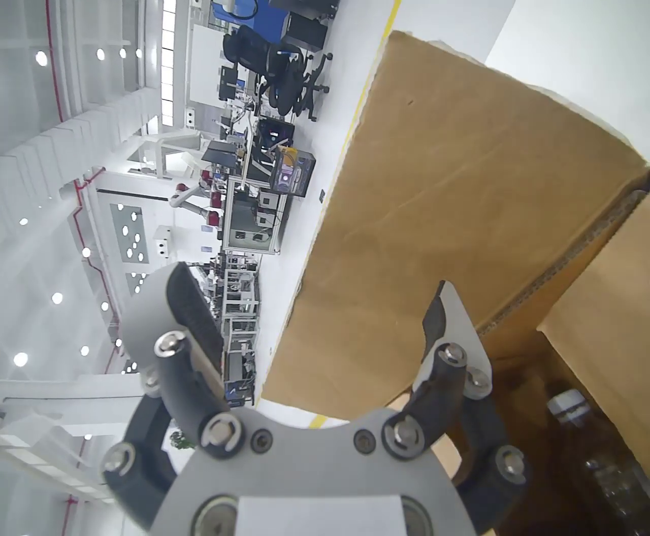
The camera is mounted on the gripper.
Q: Could you estimate how far point (x=82, y=393) is from the camera?
A. 2.71 m
B. 4.78 m
A: B
Q: Tell me the distance from the camera to point (x=248, y=312).
A. 3.07 m
B. 4.93 m
A: B
Q: Point (x=281, y=420) nearer to the lens than point (x=103, y=310)?
A. No
B. Yes
A: B
Q: For this image, determine the depth of point (x=142, y=243).
A. 7.06 m
B. 4.11 m
A: A
Q: Which one is more in the foreground, point (x=218, y=270) or point (x=495, y=439)?
A. point (x=218, y=270)
B. point (x=495, y=439)
A: B
